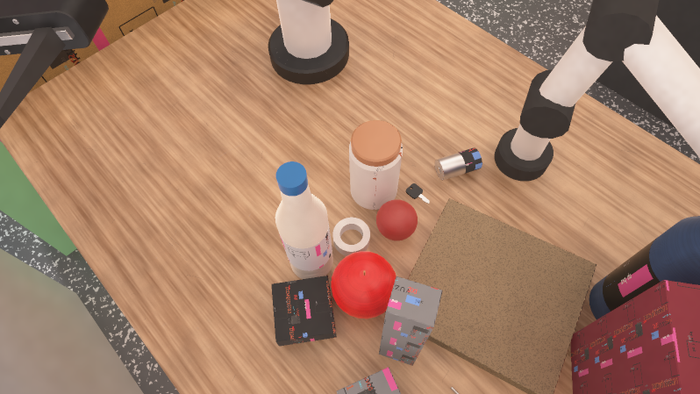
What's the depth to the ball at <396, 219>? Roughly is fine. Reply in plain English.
Relative to the camera, the ball at <396, 219> sits at a depth of 25 inches.
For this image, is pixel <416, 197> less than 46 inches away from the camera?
yes
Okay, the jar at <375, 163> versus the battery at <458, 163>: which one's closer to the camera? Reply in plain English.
Looking at the jar at <375, 163> and the battery at <458, 163>, the camera sits closer to the jar.
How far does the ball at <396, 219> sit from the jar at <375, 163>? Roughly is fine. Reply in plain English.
Between the jar at <375, 163> and the ball at <396, 219>, the distance is 3 inches.
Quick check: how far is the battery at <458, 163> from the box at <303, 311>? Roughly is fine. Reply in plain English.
The actual distance between the battery at <458, 163> and the box at <303, 311> is close to 12 inches.
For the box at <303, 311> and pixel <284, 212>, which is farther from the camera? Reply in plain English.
Of the box at <303, 311> and pixel <284, 212>, the more distant from the viewpoint is the box at <303, 311>.
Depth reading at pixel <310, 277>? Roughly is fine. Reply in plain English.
The range from the camera to pixel <310, 277> is 25 inches.
